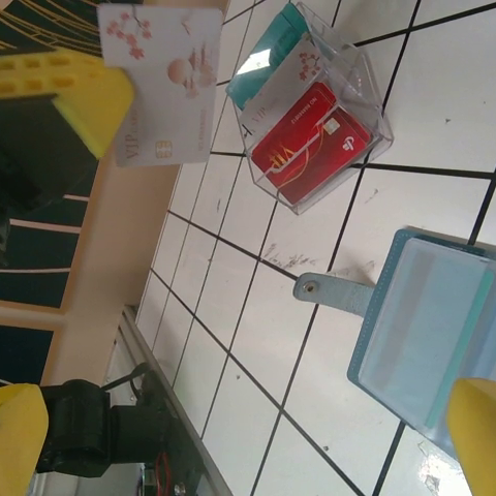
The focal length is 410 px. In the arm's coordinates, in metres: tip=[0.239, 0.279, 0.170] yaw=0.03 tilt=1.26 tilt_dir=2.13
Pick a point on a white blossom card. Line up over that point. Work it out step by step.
White blossom card: pixel (164, 83)
Going straight down, the gripper lands: right of the picture
Offset right in the picture ≈ -0.049 m
Offset up in the picture ≈ 0.155 m
Picture right, in the arm's axes = (cos(yaw), sin(yaw)) = (cos(0.03), sin(0.03)) = (1.000, 0.030)
Picture up, in the arm's axes = (-sin(yaw), cos(yaw)) = (-0.030, 1.000)
Move = offset right × picture right + offset up × picture up = -0.049 × (1.000, 0.030) + 0.155 × (-0.030, 1.000) = (-0.054, 0.154) m
Target = tip + move = (0.239, 0.279) + (-0.054, 0.154) = (0.185, 0.433) m
Distance to move = √((-0.054)² + 0.154²) = 0.163 m
Lined up already (within 0.02 m)? 0.163 ≥ 0.02, so no
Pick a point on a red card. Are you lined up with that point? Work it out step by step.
Red card: pixel (308, 129)
Going straight down, the gripper lands: right of the picture
Offset right in the picture ≈ -0.077 m
Offset up in the picture ≈ 0.211 m
Picture right, in the arm's axes = (cos(yaw), sin(yaw)) = (cos(0.03), sin(0.03)) = (1.000, 0.030)
Picture up, in the arm's axes = (-sin(yaw), cos(yaw)) = (-0.030, 1.000)
Move = offset right × picture right + offset up × picture up = -0.077 × (1.000, 0.030) + 0.211 × (-0.030, 1.000) = (-0.083, 0.209) m
Target = tip + move = (0.239, 0.279) + (-0.083, 0.209) = (0.156, 0.488) m
Distance to move = √((-0.083)² + 0.209²) = 0.225 m
Lined up (within 0.02 m)? 0.225 ≥ 0.02, so no
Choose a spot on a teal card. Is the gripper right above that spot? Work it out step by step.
Teal card: pixel (264, 67)
Going straight down, the gripper lands: right of the picture
Offset right in the picture ≈ -0.090 m
Offset up in the picture ≈ 0.277 m
Picture right, in the arm's axes = (cos(yaw), sin(yaw)) = (cos(0.03), sin(0.03)) = (1.000, 0.030)
Picture up, in the arm's axes = (-sin(yaw), cos(yaw)) = (-0.030, 1.000)
Move = offset right × picture right + offset up × picture up = -0.090 × (1.000, 0.030) + 0.277 × (-0.030, 1.000) = (-0.098, 0.274) m
Target = tip + move = (0.239, 0.279) + (-0.098, 0.274) = (0.141, 0.553) m
Distance to move = √((-0.098)² + 0.274²) = 0.291 m
Lined up (within 0.02 m)? 0.291 ≥ 0.02, so no
